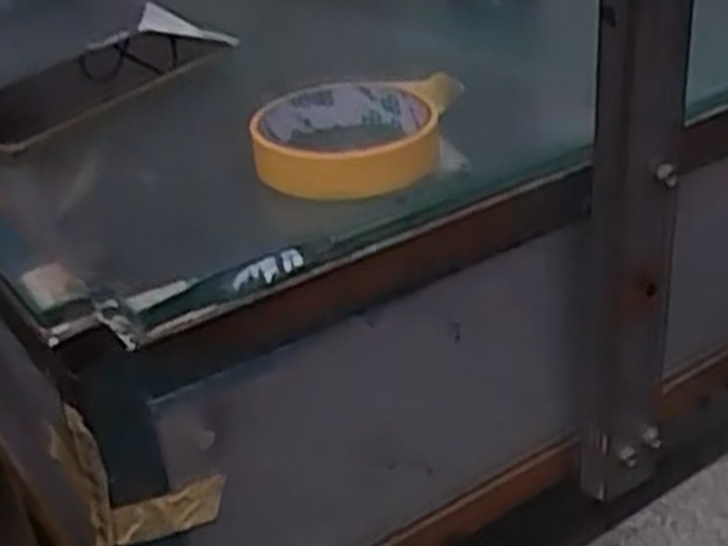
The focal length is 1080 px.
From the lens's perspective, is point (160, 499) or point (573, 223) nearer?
point (160, 499)

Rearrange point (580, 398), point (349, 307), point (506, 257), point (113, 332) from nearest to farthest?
point (113, 332) < point (349, 307) < point (506, 257) < point (580, 398)

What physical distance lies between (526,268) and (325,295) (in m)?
0.114

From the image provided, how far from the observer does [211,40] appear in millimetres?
659

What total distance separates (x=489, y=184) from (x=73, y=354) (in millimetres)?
190

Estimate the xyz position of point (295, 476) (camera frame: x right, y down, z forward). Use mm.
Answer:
(-29, 88, 463)

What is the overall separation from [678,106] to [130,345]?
0.925ft

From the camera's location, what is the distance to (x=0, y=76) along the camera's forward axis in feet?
2.388

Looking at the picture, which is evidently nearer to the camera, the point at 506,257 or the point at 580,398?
the point at 506,257

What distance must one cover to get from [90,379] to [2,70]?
1.321 feet

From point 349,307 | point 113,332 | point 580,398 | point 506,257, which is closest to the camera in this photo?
point 113,332

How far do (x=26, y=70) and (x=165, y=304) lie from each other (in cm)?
37.8

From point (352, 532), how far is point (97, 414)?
15.0 cm

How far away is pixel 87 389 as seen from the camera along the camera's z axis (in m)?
0.398

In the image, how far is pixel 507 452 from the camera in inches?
21.39

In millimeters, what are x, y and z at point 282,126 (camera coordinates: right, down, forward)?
(-39, -70, 519)

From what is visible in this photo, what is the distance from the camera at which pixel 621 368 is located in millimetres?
551

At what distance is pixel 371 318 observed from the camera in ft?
1.478

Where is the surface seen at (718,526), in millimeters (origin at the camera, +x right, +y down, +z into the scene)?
(202, 144, 606)

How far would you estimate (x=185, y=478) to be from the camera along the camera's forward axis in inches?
16.90

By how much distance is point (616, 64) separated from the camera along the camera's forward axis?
0.479 metres

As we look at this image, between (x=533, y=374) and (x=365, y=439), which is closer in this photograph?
(x=365, y=439)

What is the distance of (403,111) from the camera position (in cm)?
51.5
